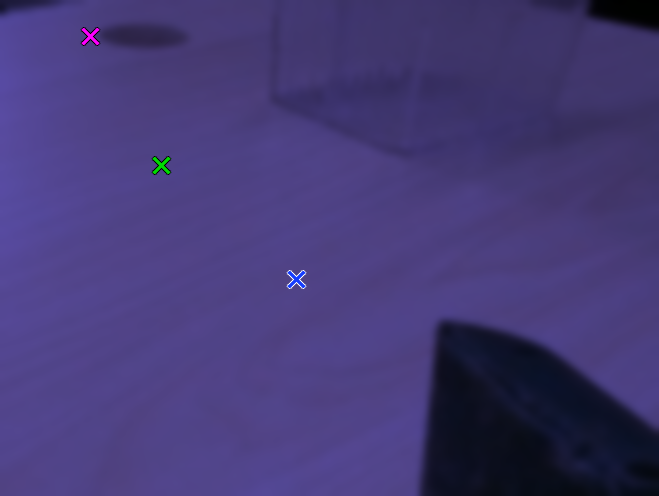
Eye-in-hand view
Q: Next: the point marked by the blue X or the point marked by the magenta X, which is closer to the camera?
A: The point marked by the blue X
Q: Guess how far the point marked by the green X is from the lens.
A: 0.335 meters
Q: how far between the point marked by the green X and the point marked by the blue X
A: 0.092 meters
